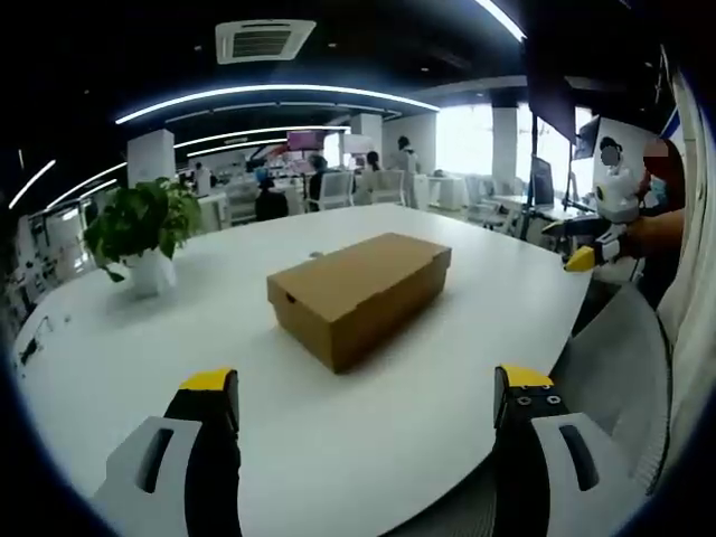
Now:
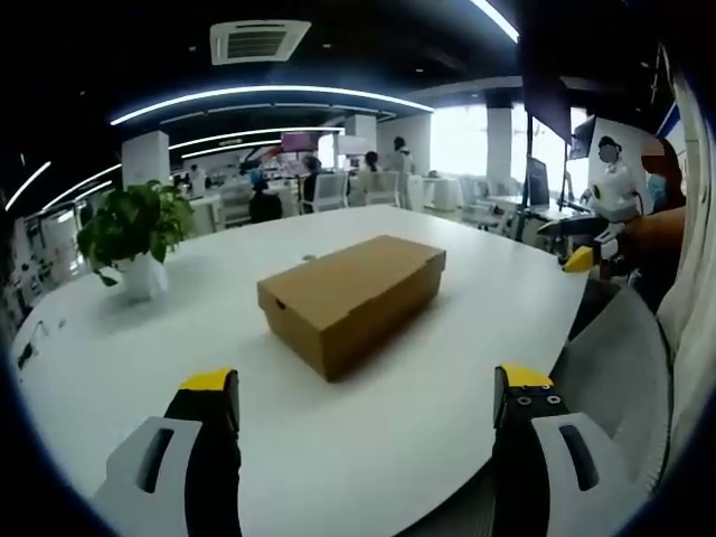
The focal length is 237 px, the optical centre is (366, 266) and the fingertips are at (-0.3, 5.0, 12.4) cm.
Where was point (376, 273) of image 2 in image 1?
[382, 269]
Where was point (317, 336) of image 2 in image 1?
[326, 328]
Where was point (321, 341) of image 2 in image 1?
[330, 333]
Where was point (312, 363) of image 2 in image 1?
[320, 355]
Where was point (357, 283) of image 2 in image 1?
[363, 279]
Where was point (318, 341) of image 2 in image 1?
[327, 333]
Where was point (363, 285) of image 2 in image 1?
[369, 281]
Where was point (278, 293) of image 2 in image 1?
[287, 287]
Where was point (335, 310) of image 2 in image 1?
[343, 303]
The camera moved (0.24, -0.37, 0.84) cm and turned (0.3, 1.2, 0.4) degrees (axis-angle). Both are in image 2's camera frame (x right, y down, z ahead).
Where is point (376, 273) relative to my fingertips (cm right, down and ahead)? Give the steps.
Same point in image 1: (382, 269)
Lens distortion: small
With the camera's turn undone = (382, 269) rotated by (-0.3, -1.2, -0.4) degrees = (377, 270)
Shift in y = 270 - 273 = -3 px, too small to triangulate
Depth by eye: about 34.6 cm
Right of the camera = (x - centre x) * depth / focal length = (376 - 366) * 34.6 / 237 = 1.5 cm
Down from the camera = (y - centre y) * depth / focal length = (273 - 266) * 34.6 / 237 = 1.0 cm
Offset = (right, down, depth) - fingertips = (1.5, 1.0, 34.6) - (-0.3, 5.0, 12.4) = (1.8, -4.0, 22.2) cm
Between the fingers? no
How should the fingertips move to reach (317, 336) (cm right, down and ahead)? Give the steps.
Same point in image 1: (326, 328)
Lens distortion: small
With the camera's turn undone = (326, 328) rotated by (-0.3, -1.2, -0.4) degrees = (321, 330)
Shift in y = 330 - 336 = -6 px, too small to triangulate
Depth by eye: about 23.7 cm
Right of the camera: about -5.2 cm
Down from the camera: about 7.3 cm
Offset = (right, down, depth) - fingertips = (-5.2, 7.3, 23.7) - (-0.3, 5.0, 12.4) = (-4.9, 2.3, 11.3) cm
Between the fingers? no
